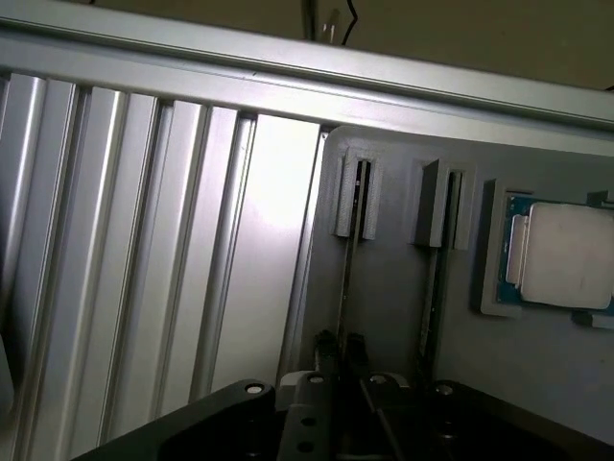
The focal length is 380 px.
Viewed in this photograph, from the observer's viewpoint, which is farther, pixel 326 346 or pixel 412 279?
pixel 412 279

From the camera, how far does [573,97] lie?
175 millimetres

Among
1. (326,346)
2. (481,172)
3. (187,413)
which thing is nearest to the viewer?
(187,413)

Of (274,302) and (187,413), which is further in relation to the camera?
(274,302)

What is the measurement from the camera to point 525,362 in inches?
6.58

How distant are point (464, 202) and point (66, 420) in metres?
0.206

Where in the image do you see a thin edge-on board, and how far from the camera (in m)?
(346, 279), 0.167 m

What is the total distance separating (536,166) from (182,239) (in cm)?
16.4

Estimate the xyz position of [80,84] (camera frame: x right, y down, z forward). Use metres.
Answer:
(-0.109, -0.072, 0.179)

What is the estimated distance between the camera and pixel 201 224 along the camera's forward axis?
17.9cm

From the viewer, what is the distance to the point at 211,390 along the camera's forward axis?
0.177 metres

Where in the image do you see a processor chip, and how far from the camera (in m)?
(565, 254), 0.154 m

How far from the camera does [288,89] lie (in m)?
0.177

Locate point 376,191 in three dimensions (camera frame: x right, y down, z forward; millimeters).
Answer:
(28, -17, 149)

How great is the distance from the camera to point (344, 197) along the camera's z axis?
15.3 centimetres

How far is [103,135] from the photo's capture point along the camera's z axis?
7.03 inches

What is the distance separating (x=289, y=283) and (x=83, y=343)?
0.337 feet

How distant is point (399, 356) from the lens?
0.553 feet
